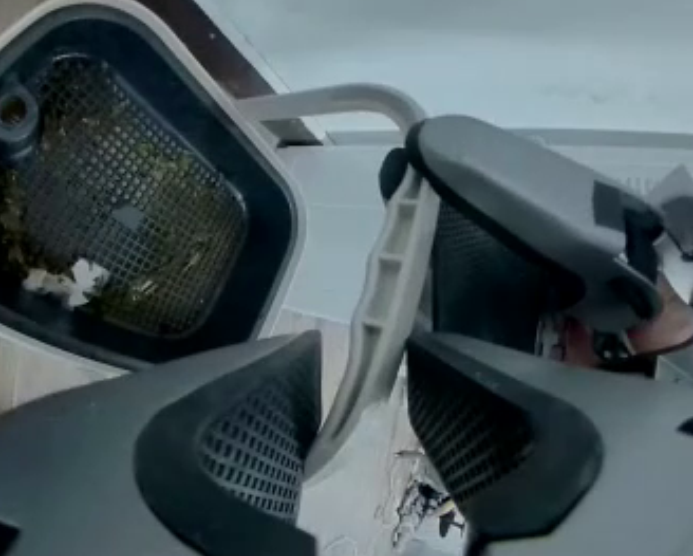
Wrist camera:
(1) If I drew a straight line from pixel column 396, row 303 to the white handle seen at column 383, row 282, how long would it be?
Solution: 8 mm
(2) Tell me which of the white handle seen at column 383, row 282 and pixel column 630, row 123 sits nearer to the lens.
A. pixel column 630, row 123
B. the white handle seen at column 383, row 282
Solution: B
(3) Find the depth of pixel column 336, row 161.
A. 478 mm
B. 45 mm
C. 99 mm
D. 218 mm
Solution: A
